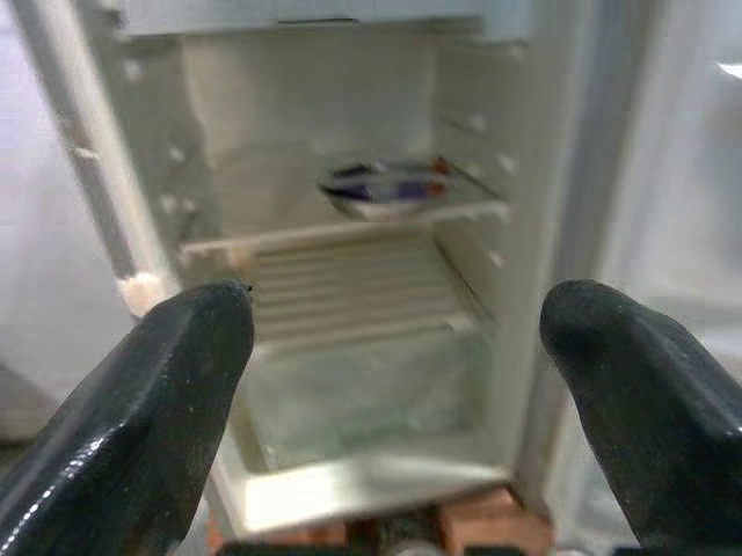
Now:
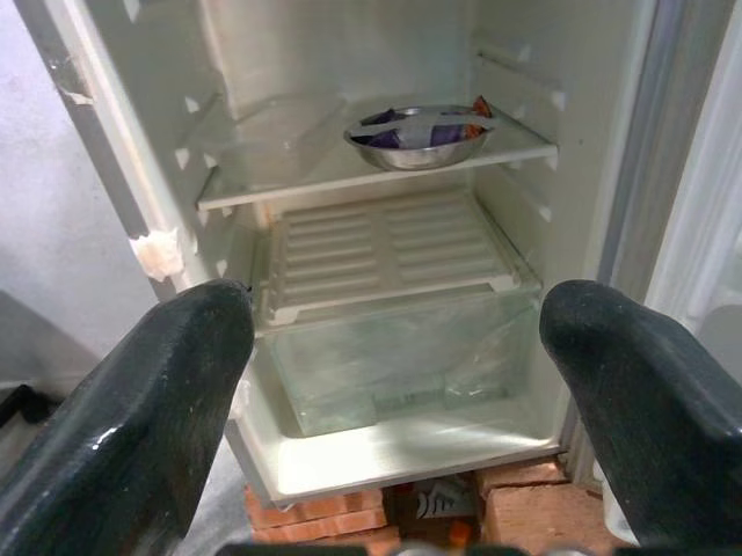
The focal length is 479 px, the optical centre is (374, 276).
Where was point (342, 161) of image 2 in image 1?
[313, 209]
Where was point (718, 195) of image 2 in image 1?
[633, 251]
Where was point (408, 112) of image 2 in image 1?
[375, 167]
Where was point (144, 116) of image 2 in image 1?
[139, 168]
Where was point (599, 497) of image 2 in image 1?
[550, 524]
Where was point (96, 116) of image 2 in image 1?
[100, 169]
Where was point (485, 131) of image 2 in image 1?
[444, 188]
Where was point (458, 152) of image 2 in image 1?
[421, 206]
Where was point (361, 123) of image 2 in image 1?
[331, 175]
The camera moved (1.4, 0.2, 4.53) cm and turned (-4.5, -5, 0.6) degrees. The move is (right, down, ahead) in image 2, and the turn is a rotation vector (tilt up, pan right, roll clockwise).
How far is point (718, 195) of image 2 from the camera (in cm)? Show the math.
Match in image 1: (633, 251)
Lens distortion: small
Corrected for the turn = (633, 251) rotated by (4.5, 5, -0.6) degrees = (692, 208)
Shift in x = 692 - 718 = -26 px
Pixels from centre = 692 - 374 = 318 px
Depth = (focal length * move right - pixels from centre * move ahead) / shift = (479 * 1.4 - 318 * 4.53) / (-26) = (670.6 - 1440.54) / (-26) = -769.94 / (-26) = 29.6 cm
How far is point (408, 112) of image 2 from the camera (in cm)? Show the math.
Match in image 1: (375, 167)
Lens distortion: small
Corrected for the turn = (375, 167) rotated by (4.5, 5, -0.6) degrees = (416, 126)
Shift in y = 126 - 112 = 14 px
Pixels from centre = 126 - 276 = -150 px
Depth = (focal length * move down - pixels from centre * move ahead) / shift = (479 * 0.2 - (-150) * 4.53) / 14 = (95.8 - (-679.5)) / 14 = 775.3 / 14 = 55.4 cm
